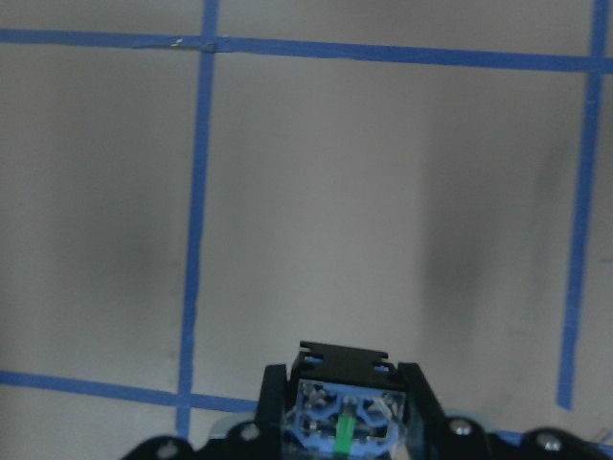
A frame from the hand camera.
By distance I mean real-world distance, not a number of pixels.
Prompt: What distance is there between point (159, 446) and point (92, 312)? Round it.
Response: roughly 23 centimeters

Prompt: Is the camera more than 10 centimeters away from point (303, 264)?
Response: yes

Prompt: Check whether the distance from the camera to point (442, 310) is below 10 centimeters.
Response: no

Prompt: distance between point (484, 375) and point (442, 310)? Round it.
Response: My estimate is 5 centimeters.

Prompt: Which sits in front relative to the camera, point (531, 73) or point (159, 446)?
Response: I'd say point (159, 446).

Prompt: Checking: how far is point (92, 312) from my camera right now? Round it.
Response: It's about 30 centimeters away.

